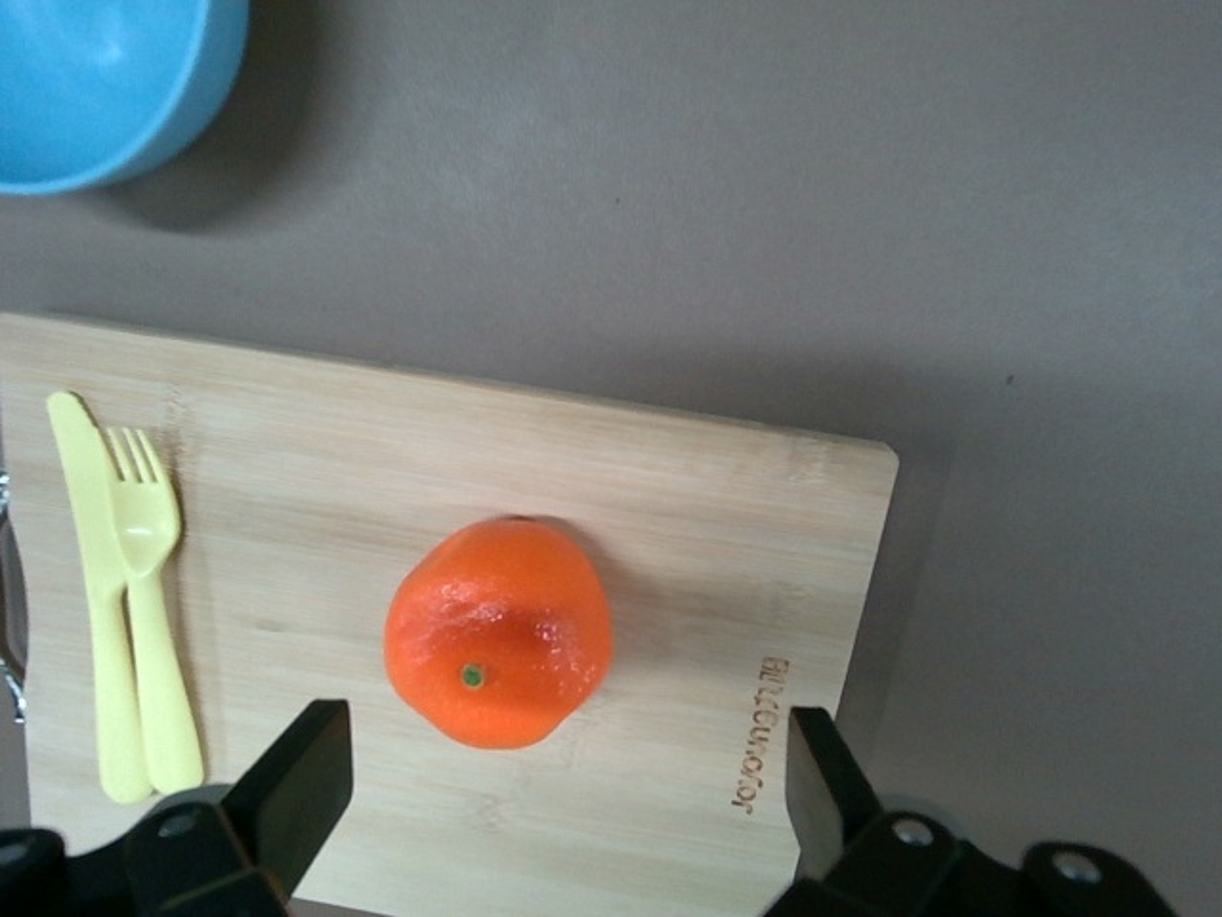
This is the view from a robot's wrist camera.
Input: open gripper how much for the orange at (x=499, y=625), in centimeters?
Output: The orange at (x=499, y=625): about 7.3 centimeters.
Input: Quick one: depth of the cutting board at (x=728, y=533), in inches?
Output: Its depth is about 10.5 inches.
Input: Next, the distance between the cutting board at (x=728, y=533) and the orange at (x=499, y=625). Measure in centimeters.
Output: Around 9.0 centimeters.
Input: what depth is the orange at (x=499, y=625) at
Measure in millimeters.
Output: Approximately 228 millimeters.
